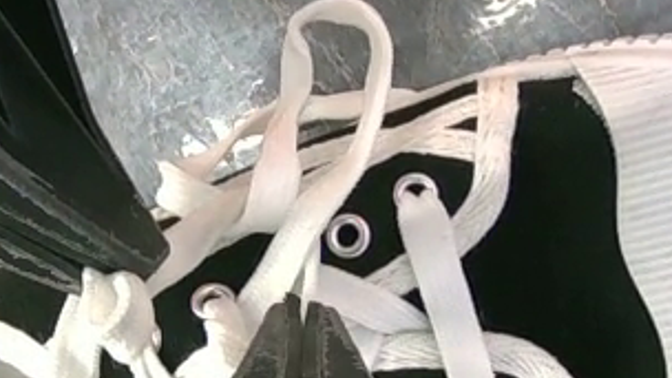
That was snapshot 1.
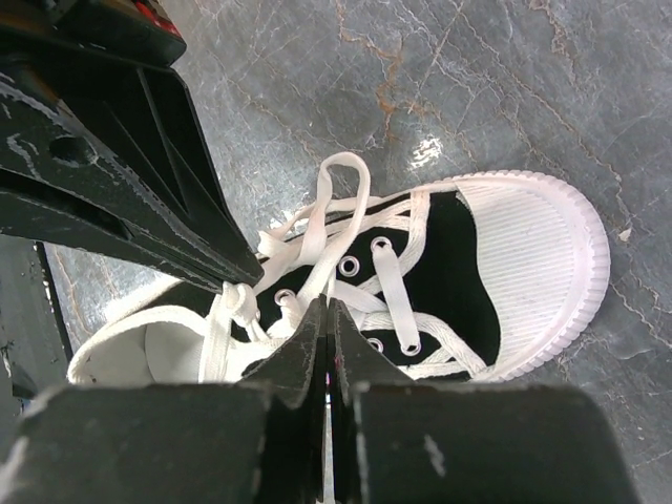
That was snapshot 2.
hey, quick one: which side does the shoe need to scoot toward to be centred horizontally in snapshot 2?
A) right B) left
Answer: B
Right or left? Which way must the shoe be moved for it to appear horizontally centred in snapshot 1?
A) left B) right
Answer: A
